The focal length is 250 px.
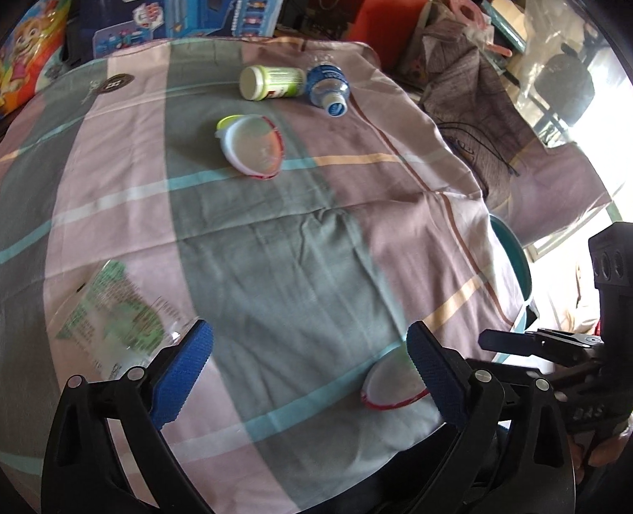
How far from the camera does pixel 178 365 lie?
2.89 inches

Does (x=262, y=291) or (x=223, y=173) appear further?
(x=223, y=173)

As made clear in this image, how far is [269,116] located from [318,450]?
352mm

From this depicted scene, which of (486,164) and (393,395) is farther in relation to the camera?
(486,164)

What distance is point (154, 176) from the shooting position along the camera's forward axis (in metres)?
0.18

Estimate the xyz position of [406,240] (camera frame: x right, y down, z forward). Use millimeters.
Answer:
(92, -17, 242)

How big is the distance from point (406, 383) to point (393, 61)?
855 mm

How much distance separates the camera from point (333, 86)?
28.7 centimetres

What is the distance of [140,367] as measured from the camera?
6.6 centimetres

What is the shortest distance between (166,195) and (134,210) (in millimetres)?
32

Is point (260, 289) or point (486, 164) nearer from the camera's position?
point (260, 289)

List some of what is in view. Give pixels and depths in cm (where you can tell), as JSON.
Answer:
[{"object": "tipped plastic cup", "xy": [251, 146], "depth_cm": 21.4}, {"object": "green-labelled bottle", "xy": [272, 82], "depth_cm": 26.7}, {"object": "clear green-printed wrapper", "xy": [111, 312]}, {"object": "bench", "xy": [275, 277], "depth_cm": 18.0}, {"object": "water bottle", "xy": [327, 89]}]

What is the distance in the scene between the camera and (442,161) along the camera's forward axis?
0.34 meters

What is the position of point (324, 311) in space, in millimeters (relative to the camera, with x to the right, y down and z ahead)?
(6, 40, 179)

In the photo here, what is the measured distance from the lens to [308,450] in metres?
0.12

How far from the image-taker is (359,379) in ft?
0.53

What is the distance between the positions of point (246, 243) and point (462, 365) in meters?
0.16

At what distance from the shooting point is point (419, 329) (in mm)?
100
